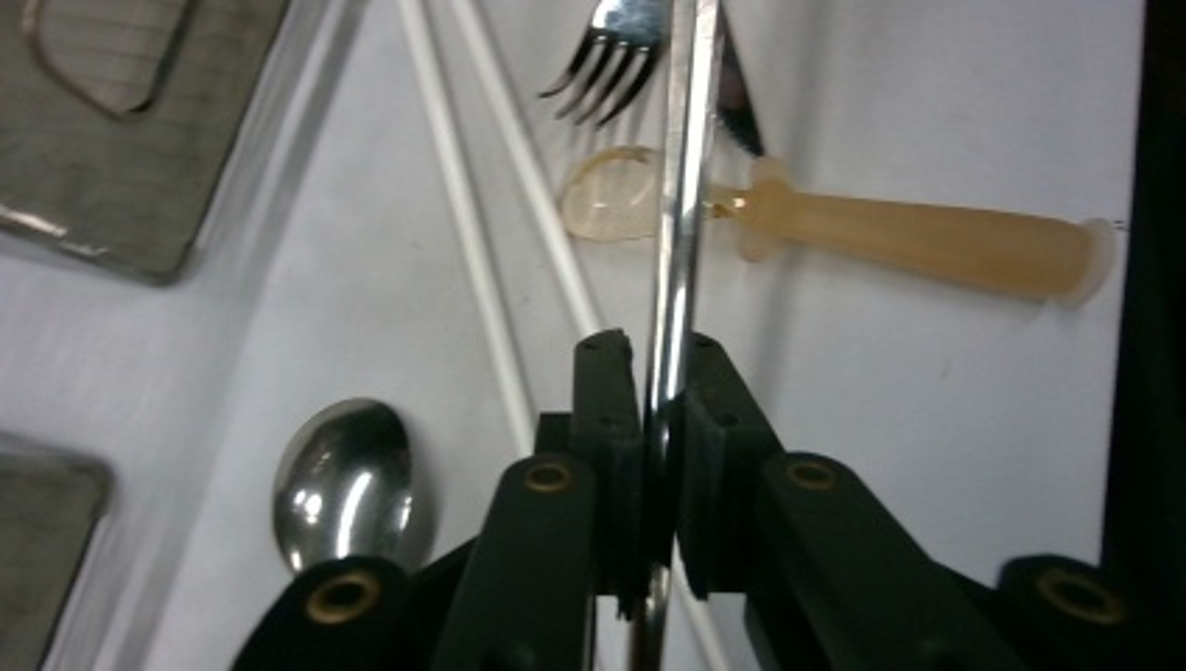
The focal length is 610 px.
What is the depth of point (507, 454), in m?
0.15
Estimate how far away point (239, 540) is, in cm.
15.7
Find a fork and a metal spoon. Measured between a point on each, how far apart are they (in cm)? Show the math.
Fork: at (636, 34), depth ≈ 17.4 cm
Metal spoon: at (342, 496), depth ≈ 14.7 cm
Gap across the image ≈ 14.6 cm
Depth gap = 17.4 - 14.7 = 2.7 cm
Straight-line distance = √(gap across the image² + depth gap²) = √(14.6² + 2.7²) = 14.8 cm
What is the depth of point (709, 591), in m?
0.08
